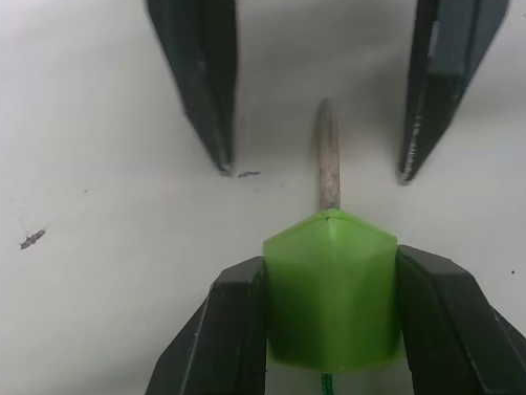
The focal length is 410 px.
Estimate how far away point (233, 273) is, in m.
0.084
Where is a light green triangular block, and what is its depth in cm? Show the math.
Location: (331, 304)
Opposite edges: (327, 210), (337, 371)
Span in the image = sqrt((337 - 327)**2 + (371 - 210)**2) = 161 px
True span ~ 3.1 cm
Distance = focal length * true span / span in the image = 410 * 3.1 / 161 = 7.9 cm
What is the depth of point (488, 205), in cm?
10.1
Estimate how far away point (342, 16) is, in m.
0.121
